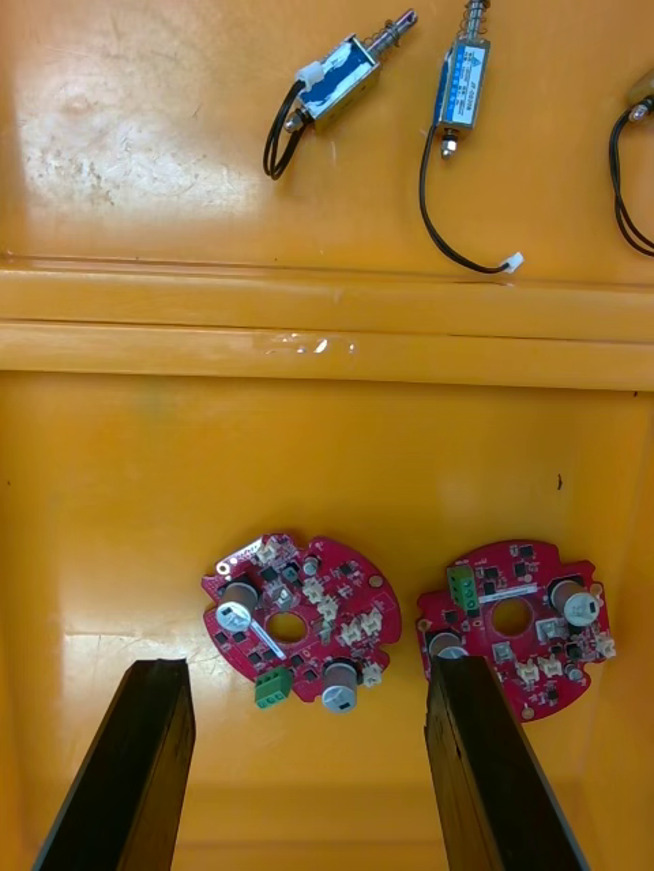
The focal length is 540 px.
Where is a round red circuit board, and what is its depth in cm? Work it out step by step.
Location: (545, 663)
Edge pixels: (443, 591), (603, 661)
Size in the image = √((603 - 443)² + (661 - 591)²) = 175 px
Real size ≈ 8.5 cm
Depth = focal length · real size / size in the image = 540 · 8.5 / 175 = 26.2 cm
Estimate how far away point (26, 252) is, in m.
0.22
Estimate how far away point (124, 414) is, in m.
0.23
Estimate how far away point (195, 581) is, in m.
0.25
